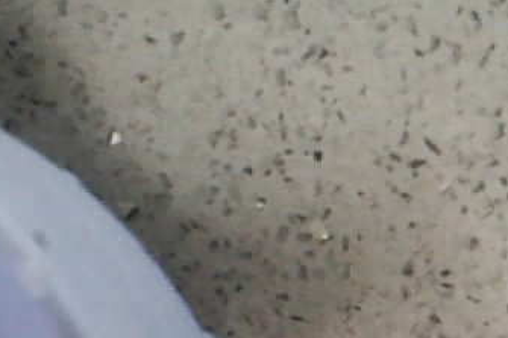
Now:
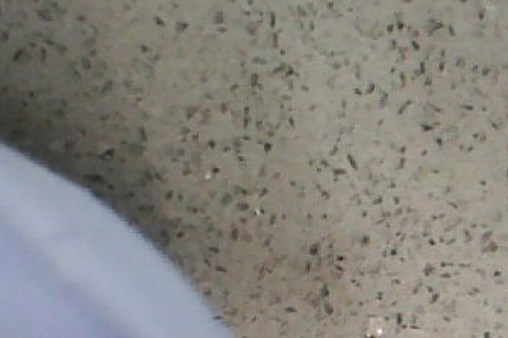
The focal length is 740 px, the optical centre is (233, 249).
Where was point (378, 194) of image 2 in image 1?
[477, 179]
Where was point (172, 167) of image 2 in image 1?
[209, 210]
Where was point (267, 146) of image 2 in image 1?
[317, 154]
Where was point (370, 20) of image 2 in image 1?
out of view
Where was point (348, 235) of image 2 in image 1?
[448, 241]
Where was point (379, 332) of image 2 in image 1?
out of view
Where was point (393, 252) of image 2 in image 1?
out of view
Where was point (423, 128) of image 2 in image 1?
out of view
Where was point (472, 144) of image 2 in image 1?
out of view
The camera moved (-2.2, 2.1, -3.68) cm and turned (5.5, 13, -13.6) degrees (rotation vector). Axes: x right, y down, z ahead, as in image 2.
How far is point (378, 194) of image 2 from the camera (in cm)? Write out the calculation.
Same point in image 1: (477, 179)
Lens distortion: small
With the camera's turn undone = (477, 179) rotated by (-5.5, -13, 13.6) degrees = (303, 289)
Shift in y = 289 - 194 = 95 px
Pixels from centre = 289 - 249 = 40 px
Depth = (focal length · move down - pixels from centre · move ahead) / shift = (740 · 2.1 - 40 · (-3.68)) / 95 = (1554 - (-147.2)) / 95 = 1701.2 / 95 = 17.9 cm
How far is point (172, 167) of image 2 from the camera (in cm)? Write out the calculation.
Same point in image 1: (209, 210)
Lens distortion: small
With the camera's turn undone = (209, 210) rotated by (-5.5, -13, 13.6) degrees = (40, 256)
Shift in x = 40 - 172 = -132 px
Pixels from centre = 40 - 233 = -193 px
Depth = (focal length · move right - pixels from centre · move ahead) / shift = (740 · (-2.2) - (-193) · (-3.68)) / (-132) = (-1628 - 710.24) / (-132) = -2338.24 / (-132) = 17.7 cm
